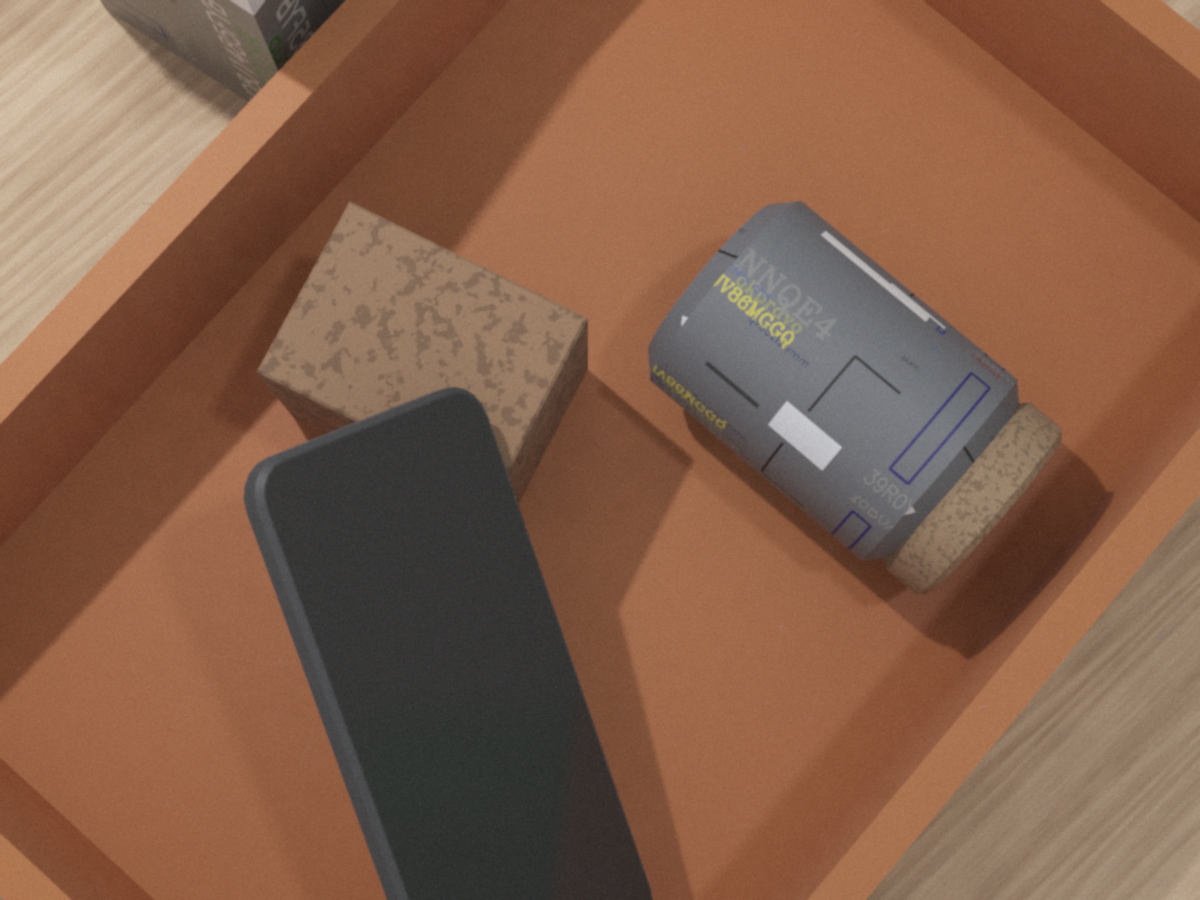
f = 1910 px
> Do you think point <243, 98> or the box at <425, 339> is closer to the camera?
Should be the box at <425, 339>.
> camera to the jar at <850, 395> distance pls
Measure in meters. Roughly is fine.
The jar at <850, 395> sits about 0.51 meters away.
> How far off is the box at <425, 339> from the jar at <850, 395>? Measure in meters. Roughly is fine.
approx 0.11 meters
> In this image, is point <219, 412> over 1 meter away from the camera? Write 1 for yes and 0 for no.
0
> distance from camera to point <854, 693>? Measure in meters. Roughly is fine.
Roughly 0.56 meters.
